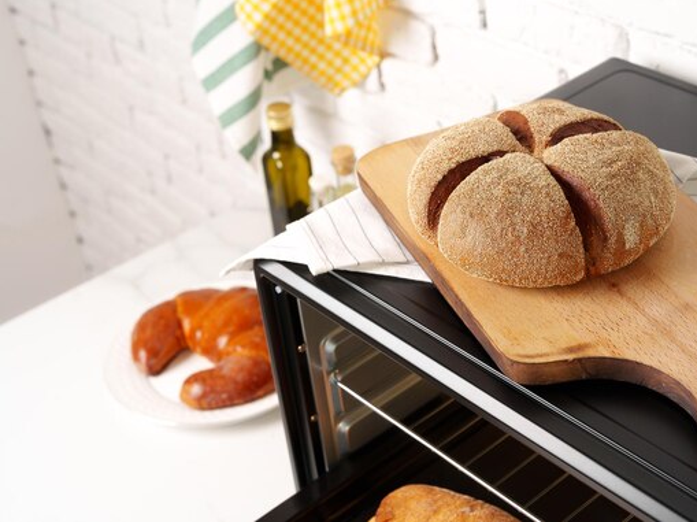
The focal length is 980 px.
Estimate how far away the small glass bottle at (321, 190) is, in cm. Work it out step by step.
Edge pixels: (313, 174), (316, 210)
Actual size ≈ 5.2 cm
Apparent size = √((316 − 313)² + (210 − 174)²) = 36 px
Distance = focal length × actual size / apparent size = 980 × 5.2 / 36 = 141.6 cm
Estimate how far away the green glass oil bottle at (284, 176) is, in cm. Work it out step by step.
Edge pixels: (275, 101), (295, 220)
Actual size ≈ 19.0 cm
Apparent size = √((295 − 275)² + (220 − 101)²) = 121 px
Distance = focal length × actual size / apparent size = 980 × 19.0 / 121 = 153.9 cm
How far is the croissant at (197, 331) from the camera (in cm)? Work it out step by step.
Edge pixels: (130, 348), (268, 348)
Actual size ≈ 20.2 cm
Apparent size = 268 − 130 = 138 px
Distance = focal length × actual size / apparent size = 980 × 20.2 / 138 = 143.4 cm
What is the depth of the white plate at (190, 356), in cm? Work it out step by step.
Edge pixels: (105, 356), (270, 356)
Actual size ≈ 23.6 cm
Apparent size = 270 − 105 = 165 px
Distance = focal length × actual size / apparent size = 980 × 23.6 / 165 = 140.2 cm
